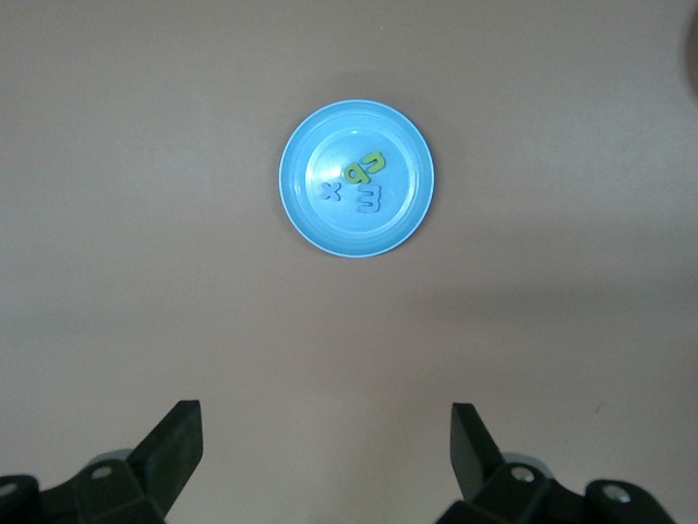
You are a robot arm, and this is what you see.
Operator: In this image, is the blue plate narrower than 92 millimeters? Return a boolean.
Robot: False
